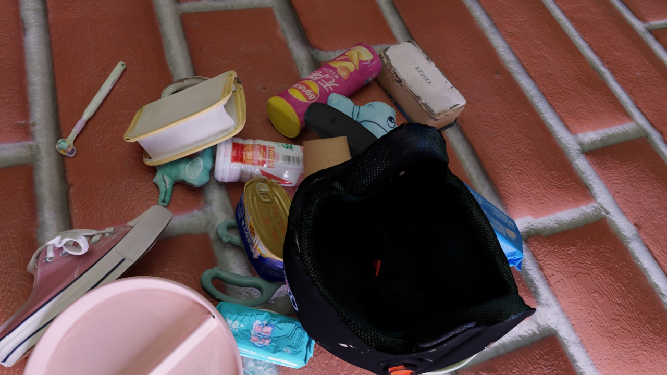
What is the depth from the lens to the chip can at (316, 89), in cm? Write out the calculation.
Edges: (272, 124), (374, 49)
Actual size parallel to the image plane: about 21.0 cm
Size in the image = sqrt((374 - 272)^2 + (124 - 49)^2) = 127 px
Focal length: about 480 px
Depth = focal length * actual size / size in the image = 480 * 21.0 / 127 = 79.4 cm
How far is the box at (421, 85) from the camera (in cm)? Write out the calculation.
Edges: (383, 49), (450, 125)
Actual size parallel to the image plane: about 17.8 cm
Size in the image = sqrt((450 - 383)^2 + (125 - 49)^2) = 101 px
Depth = focal length * actual size / size in the image = 480 * 17.8 / 101 = 84.6 cm
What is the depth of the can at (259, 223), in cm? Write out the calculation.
Edges: (267, 178), (258, 276)
Actual size parallel to the image plane: about 13.0 cm
Size in the image = sqrt((267 - 258)^2 + (276 - 178)^2) = 98 px
Depth = focal length * actual size / size in the image = 480 * 13.0 / 98 = 63.7 cm
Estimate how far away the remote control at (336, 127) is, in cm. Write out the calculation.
Edges: (306, 109), (368, 146)
Actual size parallel to the image plane: about 10.7 cm
Size in the image = sqrt((368 - 306)^2 + (146 - 109)^2) = 72 px
Depth = focal length * actual size / size in the image = 480 * 10.7 / 72 = 71.3 cm
